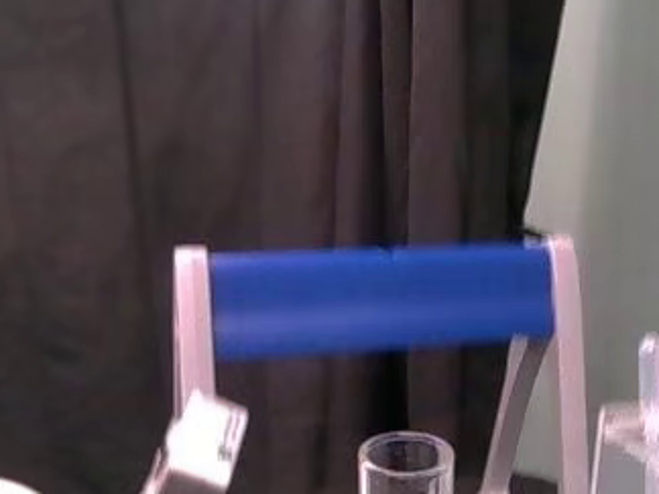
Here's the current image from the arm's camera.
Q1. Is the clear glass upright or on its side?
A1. The clear glass is upright.

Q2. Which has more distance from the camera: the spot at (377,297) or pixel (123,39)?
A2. Pixel (123,39)

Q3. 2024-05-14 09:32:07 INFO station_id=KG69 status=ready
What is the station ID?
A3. The station ID is KG69.

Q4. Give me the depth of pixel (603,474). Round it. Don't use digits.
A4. Fifty-one centimetres

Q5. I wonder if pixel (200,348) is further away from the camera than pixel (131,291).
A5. No

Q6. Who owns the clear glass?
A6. I can't tell from the photo who owns the clear glass.

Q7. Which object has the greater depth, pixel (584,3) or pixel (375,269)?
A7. Pixel (584,3)

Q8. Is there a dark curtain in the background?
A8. Yes, a dark curtain hangs in the background.

